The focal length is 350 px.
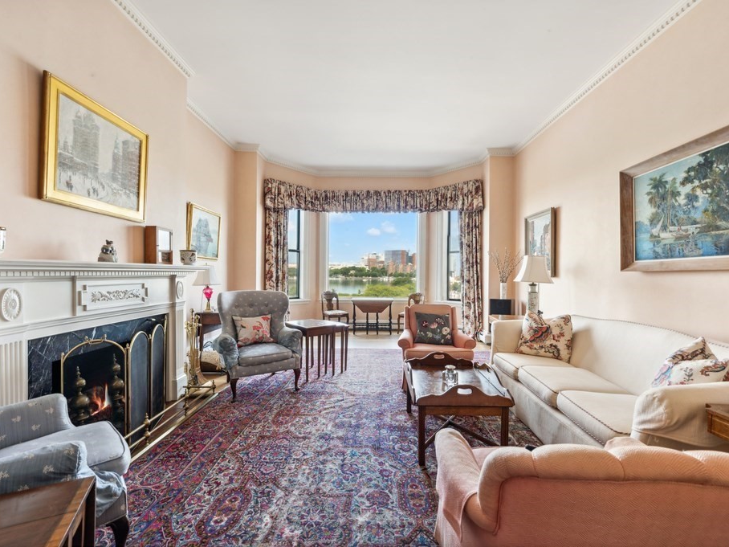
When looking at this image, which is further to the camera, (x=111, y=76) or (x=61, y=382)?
(x=111, y=76)

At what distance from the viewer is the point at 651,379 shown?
2237 mm

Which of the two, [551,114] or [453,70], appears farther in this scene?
[551,114]

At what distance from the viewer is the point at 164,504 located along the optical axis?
5.87 ft

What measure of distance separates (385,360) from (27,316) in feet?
11.9

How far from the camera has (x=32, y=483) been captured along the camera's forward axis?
104 cm

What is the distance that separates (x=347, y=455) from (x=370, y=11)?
315 centimetres

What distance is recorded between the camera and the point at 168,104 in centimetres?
320

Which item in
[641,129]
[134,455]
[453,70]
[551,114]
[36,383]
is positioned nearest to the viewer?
[36,383]

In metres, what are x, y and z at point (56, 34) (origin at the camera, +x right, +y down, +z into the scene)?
(-1.81, -1.41, 2.07)

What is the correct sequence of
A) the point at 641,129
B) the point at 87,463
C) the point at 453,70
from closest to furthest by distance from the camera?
the point at 87,463
the point at 641,129
the point at 453,70

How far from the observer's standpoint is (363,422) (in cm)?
276

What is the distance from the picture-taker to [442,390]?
7.79 feet

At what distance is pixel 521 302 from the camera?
5.21 meters

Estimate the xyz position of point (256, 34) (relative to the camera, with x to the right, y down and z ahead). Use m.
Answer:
(-0.88, -1.96, 2.86)

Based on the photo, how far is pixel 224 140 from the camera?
507 cm

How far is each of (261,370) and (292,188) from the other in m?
3.83

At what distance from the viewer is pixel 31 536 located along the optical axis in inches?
32.5

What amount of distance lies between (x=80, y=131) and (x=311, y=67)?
1.99 meters

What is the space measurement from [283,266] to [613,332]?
486 cm

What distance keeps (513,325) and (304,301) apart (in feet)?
14.3

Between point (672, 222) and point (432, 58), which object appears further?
point (432, 58)

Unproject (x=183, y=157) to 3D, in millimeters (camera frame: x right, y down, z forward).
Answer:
(-1807, -1163, 3503)
